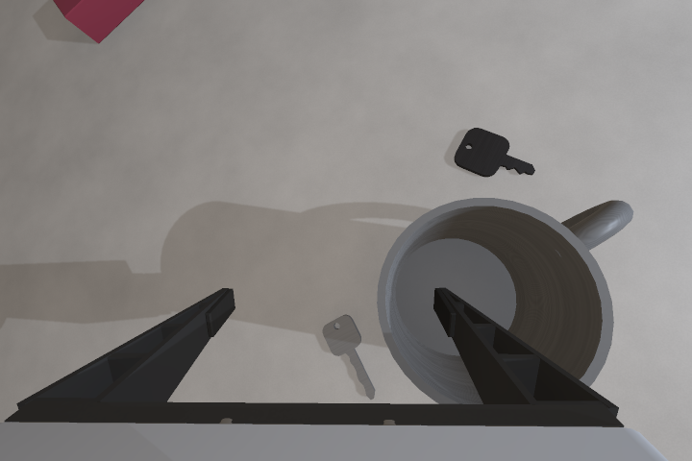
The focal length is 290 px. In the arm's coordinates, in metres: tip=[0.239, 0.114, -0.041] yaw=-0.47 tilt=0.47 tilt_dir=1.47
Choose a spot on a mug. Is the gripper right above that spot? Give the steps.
Mug: pixel (502, 282)
Going straight down, the gripper lands at: (353, 294)
Gap right in the picture ≈ 0.087 m
Gap up in the picture ≈ 0.008 m
Picture right, in the arm's axes = (cos(yaw), sin(yaw)) = (cos(-0.47), sin(-0.47)) = (0.892, -0.453)
Picture up, in the arm's axes = (-sin(yaw), cos(yaw)) = (0.453, 0.892)
Move = gap right * picture right + gap up * picture up = 0.087 * (0.892, -0.453) + 0.008 * (0.453, 0.892) = (0.081, -0.032) m
New position = tip + move = (0.239, 0.114) + (0.081, -0.032) = (0.320, 0.082) m
Length of the move = sqrt(0.081^2 + (-0.032)^2) = 0.087 m
Lined up (within 0.02 m)? 0.087 >= 0.02, so no
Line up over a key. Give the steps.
Key: pixel (347, 346)
Going straight down, the gripper lands at: (353, 294)
Gap right in the picture ≈ -0.003 m
Gap up in the picture ≈ -0.030 m
Picture right, in the arm's axes = (cos(yaw), sin(yaw)) = (cos(-0.47), sin(-0.47)) = (0.892, -0.453)
Picture up, in the arm's axes = (-sin(yaw), cos(yaw)) = (0.453, 0.892)
Move = gap right * picture right + gap up * picture up = -0.003 * (0.892, -0.453) + (-0.030) * (0.453, 0.892) = (-0.016, -0.025) m
New position = tip + move = (0.239, 0.114) + (-0.016, -0.025) = (0.223, 0.089) m
Length of the move = sqrt((-0.016)^2 + (-0.025)^2) = 0.030 m
Lined up before the move (within 0.02 m)? 0.030 >= 0.02, so no
